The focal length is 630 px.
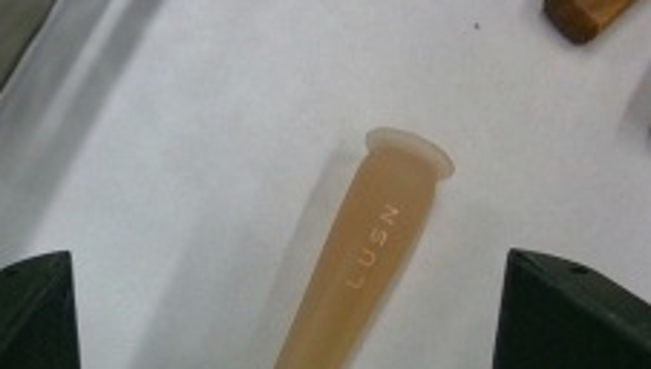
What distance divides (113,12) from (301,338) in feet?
0.31

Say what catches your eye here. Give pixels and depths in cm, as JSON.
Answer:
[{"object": "peach handle", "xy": [355, 278], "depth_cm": 13.5}]

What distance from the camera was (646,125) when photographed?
0.17 m

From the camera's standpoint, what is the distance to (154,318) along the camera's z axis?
0.446 ft

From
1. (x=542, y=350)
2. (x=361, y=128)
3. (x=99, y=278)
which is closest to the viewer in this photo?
(x=542, y=350)

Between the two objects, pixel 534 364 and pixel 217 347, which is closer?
pixel 534 364

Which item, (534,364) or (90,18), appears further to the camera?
(90,18)

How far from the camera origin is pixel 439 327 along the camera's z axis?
0.15 meters

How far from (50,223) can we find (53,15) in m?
0.05

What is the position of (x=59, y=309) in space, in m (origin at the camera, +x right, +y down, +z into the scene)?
(-0.038, 0.018, 0.083)

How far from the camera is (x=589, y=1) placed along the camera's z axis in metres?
0.17

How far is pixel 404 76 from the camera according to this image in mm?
166

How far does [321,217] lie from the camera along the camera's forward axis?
15.0 cm

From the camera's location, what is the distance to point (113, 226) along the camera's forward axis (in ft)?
0.46

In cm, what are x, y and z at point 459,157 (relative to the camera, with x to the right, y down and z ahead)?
(3.2, -0.6, 16.2)

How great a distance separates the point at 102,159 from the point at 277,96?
46mm

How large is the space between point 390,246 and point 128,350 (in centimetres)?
6.2

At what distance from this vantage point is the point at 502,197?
0.16 metres
